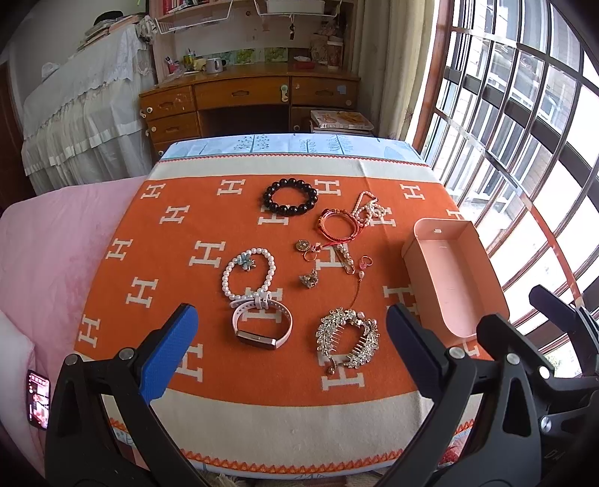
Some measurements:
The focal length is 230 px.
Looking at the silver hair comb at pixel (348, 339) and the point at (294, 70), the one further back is the point at (294, 70).
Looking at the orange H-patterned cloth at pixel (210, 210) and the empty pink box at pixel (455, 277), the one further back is the orange H-patterned cloth.
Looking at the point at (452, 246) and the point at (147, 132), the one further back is the point at (147, 132).
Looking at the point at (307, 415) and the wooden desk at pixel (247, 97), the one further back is the wooden desk at pixel (247, 97).
